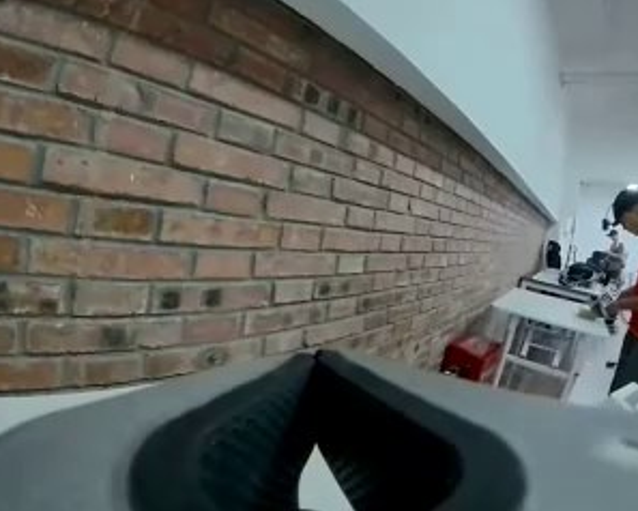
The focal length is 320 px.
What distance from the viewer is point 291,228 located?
0.65 metres

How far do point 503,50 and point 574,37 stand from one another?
227.5 cm

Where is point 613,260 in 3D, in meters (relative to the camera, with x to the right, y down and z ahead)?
(4.099, 0.239, 3.673)

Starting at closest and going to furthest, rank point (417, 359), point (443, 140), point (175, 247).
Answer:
point (175, 247) → point (443, 140) → point (417, 359)

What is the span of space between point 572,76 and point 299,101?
11.778 ft

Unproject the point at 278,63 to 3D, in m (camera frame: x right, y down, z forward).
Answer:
(-0.075, -0.347, 0.518)

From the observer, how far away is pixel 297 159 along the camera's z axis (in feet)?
2.01

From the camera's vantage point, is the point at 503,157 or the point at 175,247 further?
the point at 503,157

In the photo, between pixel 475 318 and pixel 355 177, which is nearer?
pixel 355 177

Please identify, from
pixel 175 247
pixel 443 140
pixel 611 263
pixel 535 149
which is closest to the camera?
pixel 175 247

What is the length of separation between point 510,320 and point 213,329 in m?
1.57

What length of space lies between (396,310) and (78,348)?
35.06 inches

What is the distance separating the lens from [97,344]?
43.0 centimetres

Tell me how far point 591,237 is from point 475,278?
12.451 ft

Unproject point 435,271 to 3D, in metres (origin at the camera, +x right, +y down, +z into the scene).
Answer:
(0.452, 0.071, 1.241)

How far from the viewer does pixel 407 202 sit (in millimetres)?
963

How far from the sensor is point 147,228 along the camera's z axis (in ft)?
1.46

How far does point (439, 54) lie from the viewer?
24.78 inches

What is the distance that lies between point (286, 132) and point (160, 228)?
290mm

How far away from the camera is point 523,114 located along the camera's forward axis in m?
1.34

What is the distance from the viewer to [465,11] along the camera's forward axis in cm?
68.4

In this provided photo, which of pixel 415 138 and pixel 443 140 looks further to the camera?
pixel 443 140

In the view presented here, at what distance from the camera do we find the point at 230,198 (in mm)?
532
